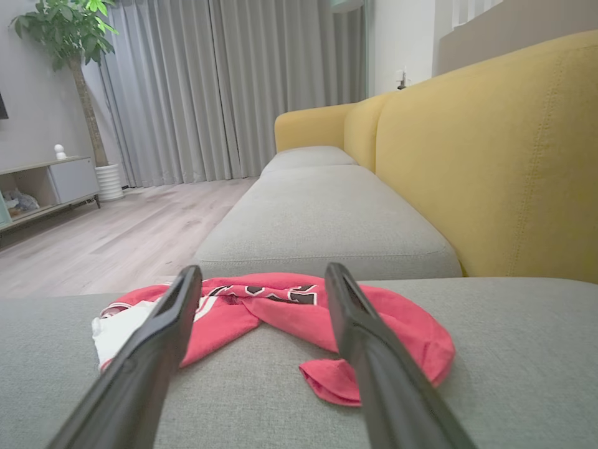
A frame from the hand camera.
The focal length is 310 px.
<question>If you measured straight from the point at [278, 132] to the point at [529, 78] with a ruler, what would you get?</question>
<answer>8 ft</answer>
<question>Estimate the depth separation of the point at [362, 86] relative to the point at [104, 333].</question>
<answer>10 ft</answer>
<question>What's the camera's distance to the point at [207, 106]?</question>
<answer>11 ft</answer>
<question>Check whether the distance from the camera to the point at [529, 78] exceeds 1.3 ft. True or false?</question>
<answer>true</answer>
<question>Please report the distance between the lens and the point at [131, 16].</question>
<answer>10 ft</answer>
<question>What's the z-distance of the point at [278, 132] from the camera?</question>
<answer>9 ft</answer>
